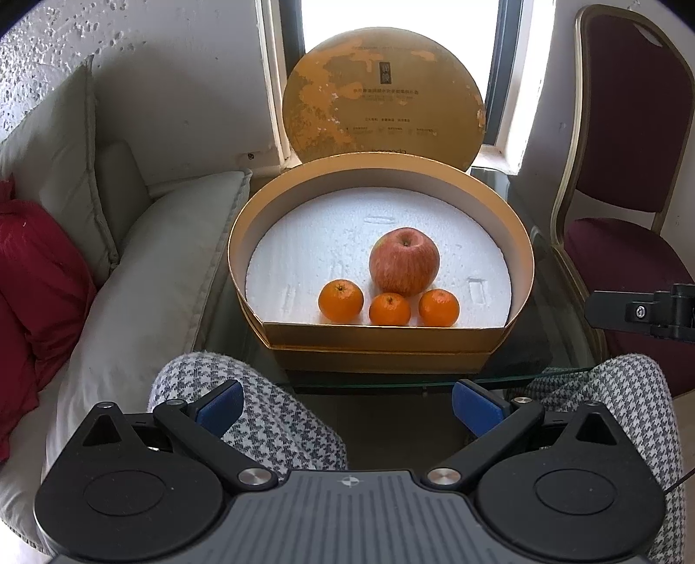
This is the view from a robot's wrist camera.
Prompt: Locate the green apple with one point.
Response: This image doesn't seem to have a green apple in it.

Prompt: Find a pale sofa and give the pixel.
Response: (x=143, y=269)

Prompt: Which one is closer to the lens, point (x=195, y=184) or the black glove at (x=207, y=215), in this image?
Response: I can't answer that: there isn't a black glove in the photo.

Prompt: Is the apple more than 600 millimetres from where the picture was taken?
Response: no

